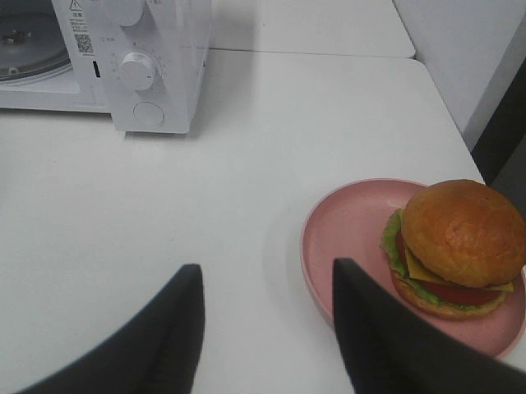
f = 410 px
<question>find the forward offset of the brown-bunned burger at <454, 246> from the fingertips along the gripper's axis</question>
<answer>About 7.0 inches.</answer>
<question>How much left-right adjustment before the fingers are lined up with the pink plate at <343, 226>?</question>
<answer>Right by 3.6 inches.</answer>
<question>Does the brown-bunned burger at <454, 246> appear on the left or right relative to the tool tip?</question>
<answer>Right.</answer>
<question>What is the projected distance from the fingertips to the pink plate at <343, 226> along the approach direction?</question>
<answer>About 11.2 inches.</answer>
